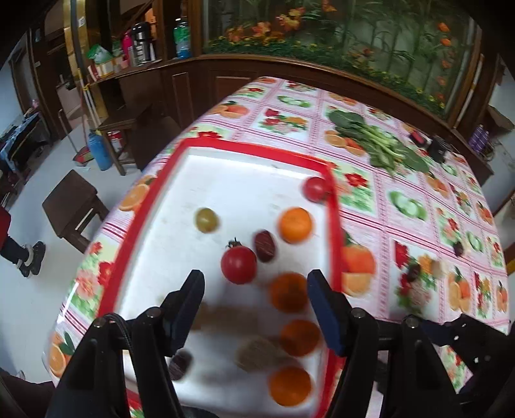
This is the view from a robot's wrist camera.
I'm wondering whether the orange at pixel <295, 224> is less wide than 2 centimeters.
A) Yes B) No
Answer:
B) No
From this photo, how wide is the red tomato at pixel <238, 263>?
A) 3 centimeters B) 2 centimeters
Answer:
A) 3 centimeters
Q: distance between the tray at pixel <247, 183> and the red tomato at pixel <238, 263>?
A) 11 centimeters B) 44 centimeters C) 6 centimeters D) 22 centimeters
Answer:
A) 11 centimeters
